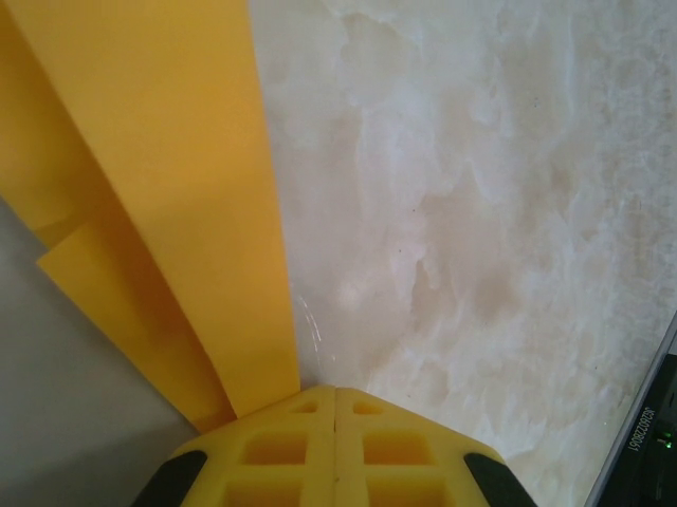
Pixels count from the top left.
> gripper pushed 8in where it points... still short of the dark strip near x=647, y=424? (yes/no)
No.
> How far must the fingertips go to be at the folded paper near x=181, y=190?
Close to 6.1cm.
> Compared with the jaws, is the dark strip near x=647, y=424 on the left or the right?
I'd say right.
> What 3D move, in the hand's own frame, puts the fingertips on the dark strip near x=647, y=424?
The gripper should go 19.7cm right, 13.6cm down and 11.9cm forward.
